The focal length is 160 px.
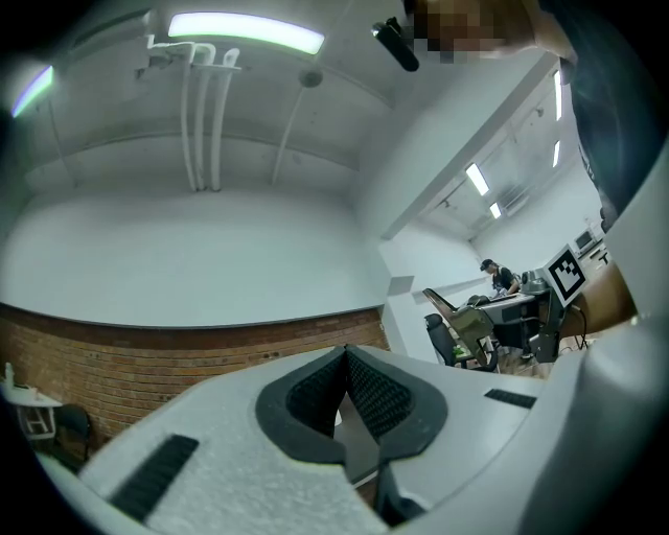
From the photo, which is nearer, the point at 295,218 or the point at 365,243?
the point at 295,218

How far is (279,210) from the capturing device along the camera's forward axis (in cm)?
159.4

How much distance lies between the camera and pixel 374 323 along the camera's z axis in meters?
1.560

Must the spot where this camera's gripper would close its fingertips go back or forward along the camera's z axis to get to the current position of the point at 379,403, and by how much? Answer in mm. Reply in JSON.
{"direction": "back", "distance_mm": 44}

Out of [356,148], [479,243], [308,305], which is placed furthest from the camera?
[479,243]

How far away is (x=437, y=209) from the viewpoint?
10.814ft

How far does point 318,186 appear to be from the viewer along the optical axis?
2.081 metres

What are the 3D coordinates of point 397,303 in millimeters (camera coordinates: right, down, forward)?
(603, 381, 1580)

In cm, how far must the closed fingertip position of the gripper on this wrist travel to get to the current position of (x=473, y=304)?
21.2

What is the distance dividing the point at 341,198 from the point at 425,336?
2180mm

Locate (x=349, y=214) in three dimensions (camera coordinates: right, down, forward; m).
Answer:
(0.132, -0.743, 2.152)

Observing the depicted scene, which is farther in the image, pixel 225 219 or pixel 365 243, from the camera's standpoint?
pixel 365 243

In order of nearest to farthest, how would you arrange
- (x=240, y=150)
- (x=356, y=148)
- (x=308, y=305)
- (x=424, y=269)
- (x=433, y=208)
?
(x=308, y=305)
(x=240, y=150)
(x=356, y=148)
(x=424, y=269)
(x=433, y=208)

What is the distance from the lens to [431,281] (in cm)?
228.7

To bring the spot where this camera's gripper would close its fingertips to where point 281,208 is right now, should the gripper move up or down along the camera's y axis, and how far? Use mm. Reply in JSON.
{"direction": "up", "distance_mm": 705}

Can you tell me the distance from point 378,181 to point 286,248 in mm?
1348

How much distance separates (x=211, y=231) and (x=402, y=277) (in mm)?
1868

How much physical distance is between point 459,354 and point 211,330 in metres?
2.363

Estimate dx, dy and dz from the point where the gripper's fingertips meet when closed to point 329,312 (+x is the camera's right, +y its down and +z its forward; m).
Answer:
(-0.094, 0.322, 1.154)

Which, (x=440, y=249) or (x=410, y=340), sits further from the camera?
(x=440, y=249)

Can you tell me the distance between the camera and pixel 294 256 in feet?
4.547

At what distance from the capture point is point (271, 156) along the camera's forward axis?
1.510 meters

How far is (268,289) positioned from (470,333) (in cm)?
119.7

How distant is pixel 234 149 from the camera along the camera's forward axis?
1.289 m

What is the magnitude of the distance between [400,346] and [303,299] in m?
1.029

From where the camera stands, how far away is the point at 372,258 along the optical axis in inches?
67.43

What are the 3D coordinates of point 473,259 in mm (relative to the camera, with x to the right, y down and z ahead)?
(4566, -266, 4495)
